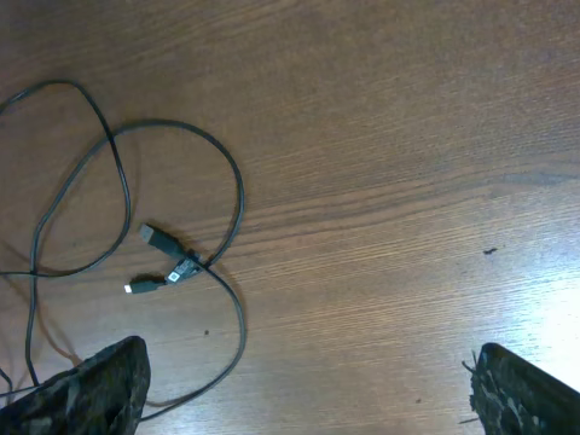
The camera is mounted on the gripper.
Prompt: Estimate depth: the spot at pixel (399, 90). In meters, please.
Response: 0.287 m

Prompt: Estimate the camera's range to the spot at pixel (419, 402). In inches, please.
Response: 13.0 in

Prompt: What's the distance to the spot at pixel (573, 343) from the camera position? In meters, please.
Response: 0.292 m

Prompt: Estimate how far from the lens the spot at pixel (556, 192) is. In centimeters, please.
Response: 27.5 cm

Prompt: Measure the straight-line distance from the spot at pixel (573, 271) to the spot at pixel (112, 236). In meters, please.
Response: 0.387 m

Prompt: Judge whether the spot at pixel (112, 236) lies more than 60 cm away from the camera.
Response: Nope

